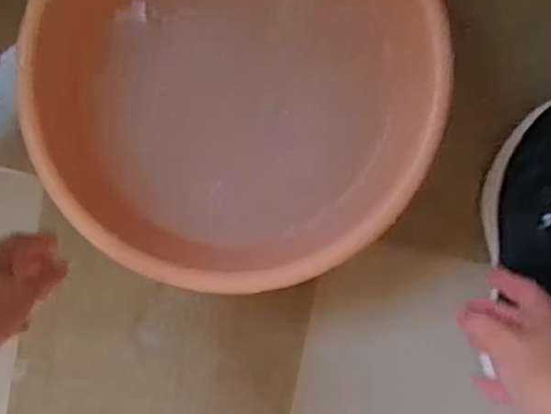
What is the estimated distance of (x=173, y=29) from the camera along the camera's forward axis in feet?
2.023

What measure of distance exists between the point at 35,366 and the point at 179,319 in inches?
6.42

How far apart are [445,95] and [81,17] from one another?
322 millimetres

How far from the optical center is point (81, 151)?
62.2 cm

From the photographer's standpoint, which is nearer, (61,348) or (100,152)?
(100,152)

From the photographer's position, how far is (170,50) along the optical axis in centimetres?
62.2

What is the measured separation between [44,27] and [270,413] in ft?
1.460

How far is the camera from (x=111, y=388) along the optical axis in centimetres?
70.6

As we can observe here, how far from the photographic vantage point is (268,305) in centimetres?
70.6

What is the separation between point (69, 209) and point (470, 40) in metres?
0.524

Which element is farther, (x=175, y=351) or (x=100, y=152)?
(x=175, y=351)

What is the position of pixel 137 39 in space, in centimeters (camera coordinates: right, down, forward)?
(-13.0, -15.7, 61.2)

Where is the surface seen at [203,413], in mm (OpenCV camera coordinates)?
(-78, 220, 709)

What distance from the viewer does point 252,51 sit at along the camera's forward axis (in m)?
0.631

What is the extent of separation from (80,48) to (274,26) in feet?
0.595

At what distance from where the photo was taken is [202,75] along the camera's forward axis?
63.3 centimetres

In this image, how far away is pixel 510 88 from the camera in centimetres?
80.1

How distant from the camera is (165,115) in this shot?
2.089 ft

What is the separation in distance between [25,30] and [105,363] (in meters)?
0.361

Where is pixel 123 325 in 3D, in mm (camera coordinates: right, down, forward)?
(-164, 127, 704)
